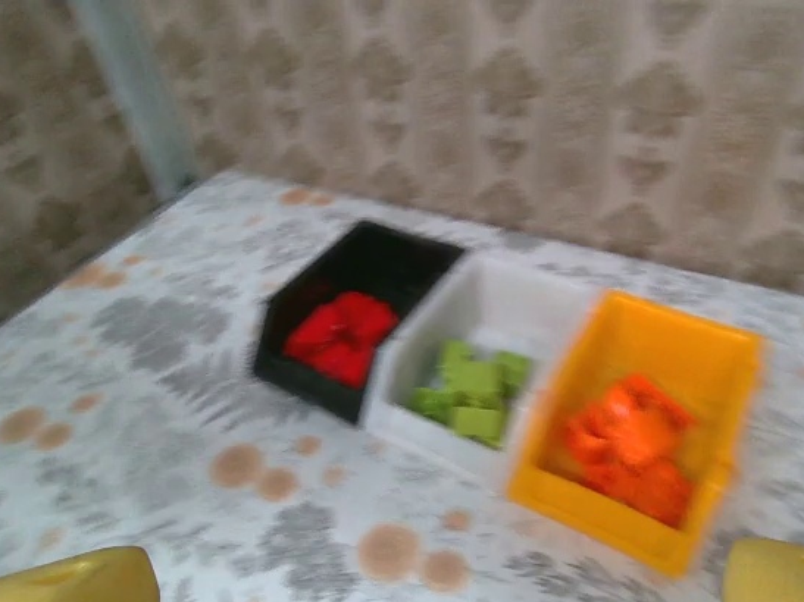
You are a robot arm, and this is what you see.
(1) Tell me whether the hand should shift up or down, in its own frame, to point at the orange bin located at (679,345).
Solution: down
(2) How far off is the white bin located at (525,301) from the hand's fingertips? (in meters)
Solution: approx. 0.423 m
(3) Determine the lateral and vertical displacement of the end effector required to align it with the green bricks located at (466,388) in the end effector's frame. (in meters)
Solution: 0.027 m to the right / 0.141 m down
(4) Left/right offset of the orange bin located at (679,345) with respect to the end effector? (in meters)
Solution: 0.188 m to the right
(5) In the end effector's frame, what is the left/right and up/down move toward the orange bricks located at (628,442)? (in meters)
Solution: 0.136 m to the right / 0.154 m down
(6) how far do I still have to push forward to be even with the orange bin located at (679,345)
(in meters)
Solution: approx. 0.325 m
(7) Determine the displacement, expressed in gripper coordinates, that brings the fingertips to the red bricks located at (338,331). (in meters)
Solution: 0.081 m to the left / 0.125 m down / 0.395 m forward
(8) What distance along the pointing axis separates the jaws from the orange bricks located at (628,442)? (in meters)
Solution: approx. 0.264 m
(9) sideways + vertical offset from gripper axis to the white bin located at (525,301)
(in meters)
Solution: 0.082 m to the right / 0.101 m down
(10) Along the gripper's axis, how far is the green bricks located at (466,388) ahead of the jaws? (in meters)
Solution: approx. 0.319 m
